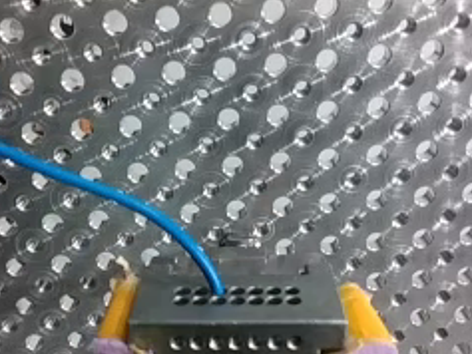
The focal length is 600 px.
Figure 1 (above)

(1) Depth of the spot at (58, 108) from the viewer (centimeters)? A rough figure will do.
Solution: Looks like 24 cm.
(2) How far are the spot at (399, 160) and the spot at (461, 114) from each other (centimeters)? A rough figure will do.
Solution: About 3 cm apart.
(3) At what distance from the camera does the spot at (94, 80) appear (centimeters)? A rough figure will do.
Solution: It's 24 cm away.
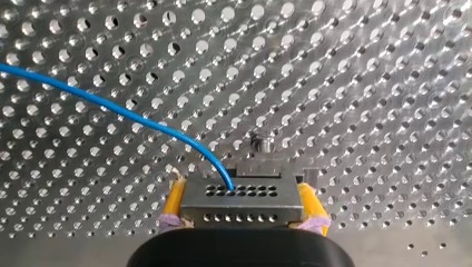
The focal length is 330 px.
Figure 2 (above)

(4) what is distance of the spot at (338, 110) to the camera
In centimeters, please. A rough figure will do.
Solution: About 26 cm from the camera.
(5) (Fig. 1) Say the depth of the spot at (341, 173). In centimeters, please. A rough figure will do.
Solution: Its depth is about 25 cm.
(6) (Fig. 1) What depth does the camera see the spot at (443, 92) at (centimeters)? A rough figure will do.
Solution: Looks like 24 cm.
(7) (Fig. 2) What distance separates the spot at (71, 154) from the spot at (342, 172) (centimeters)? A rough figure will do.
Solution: It's about 23 cm.
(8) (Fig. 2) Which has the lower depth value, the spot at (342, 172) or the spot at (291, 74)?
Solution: It's the spot at (291, 74).
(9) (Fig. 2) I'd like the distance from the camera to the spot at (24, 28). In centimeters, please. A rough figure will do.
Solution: The depth is 24 cm.
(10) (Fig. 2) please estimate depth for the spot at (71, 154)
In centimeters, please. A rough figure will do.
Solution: About 29 cm from the camera.
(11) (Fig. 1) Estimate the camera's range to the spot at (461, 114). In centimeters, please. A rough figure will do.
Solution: Estimated at 24 cm.
